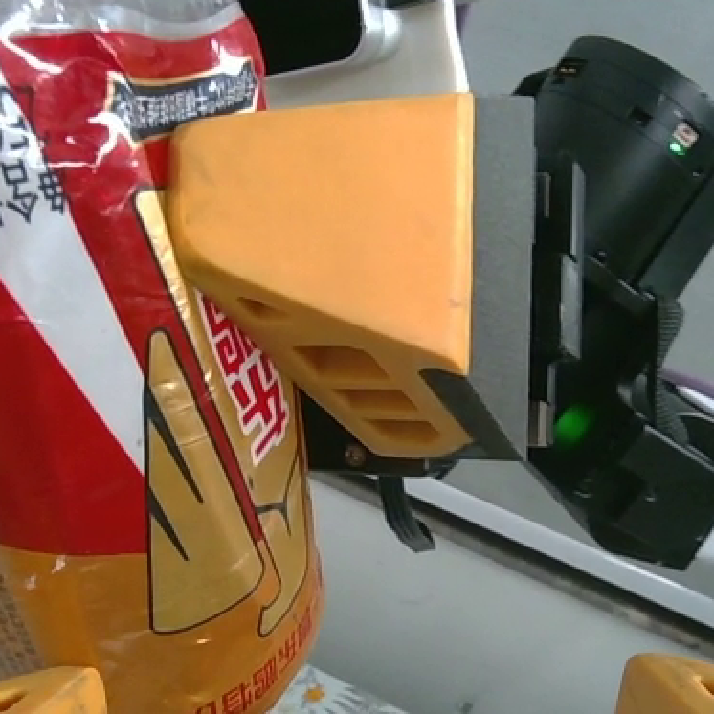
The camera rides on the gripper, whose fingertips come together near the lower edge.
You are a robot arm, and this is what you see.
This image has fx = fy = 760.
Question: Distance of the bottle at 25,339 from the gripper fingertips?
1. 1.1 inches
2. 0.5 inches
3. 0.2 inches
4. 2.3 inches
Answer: 4. 2.3 inches

